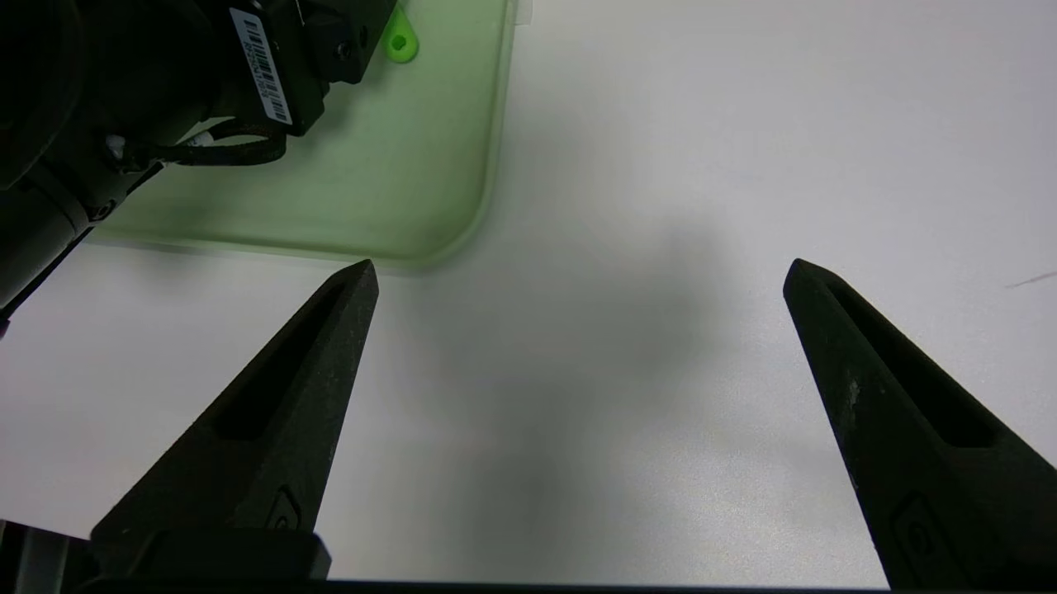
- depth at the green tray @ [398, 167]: 232 mm
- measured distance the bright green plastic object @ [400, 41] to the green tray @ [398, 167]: 54 mm
